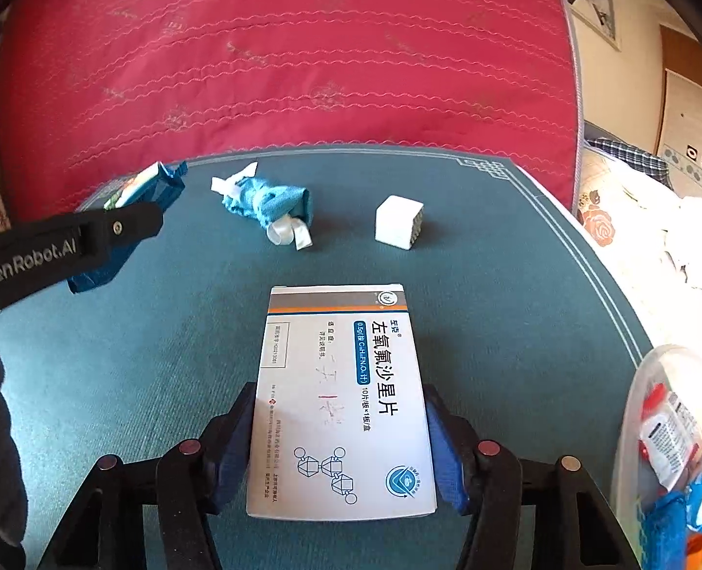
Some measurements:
**I need to know if pixel (89, 329) is closer than 400 mm to the camera. Write 1 for yes and 0 for no.**
1

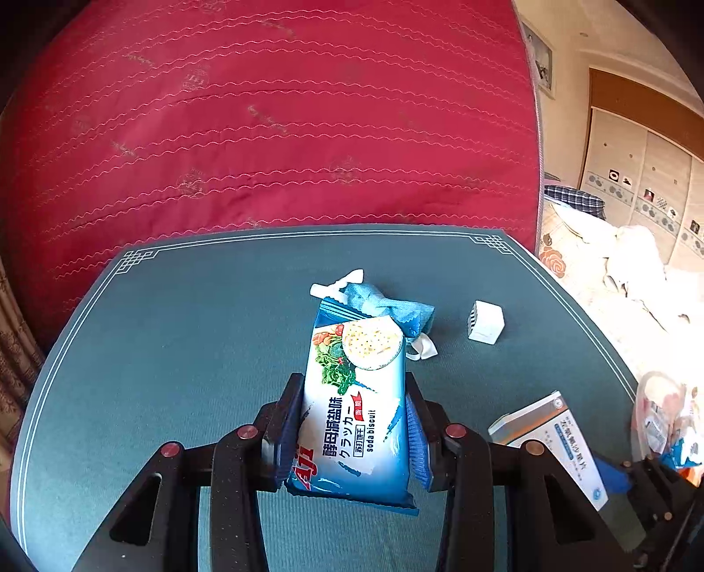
**I need to know if pixel (337, 143) is closer than 900 mm to the camera. Write 1 for yes and 0 for no.**
1

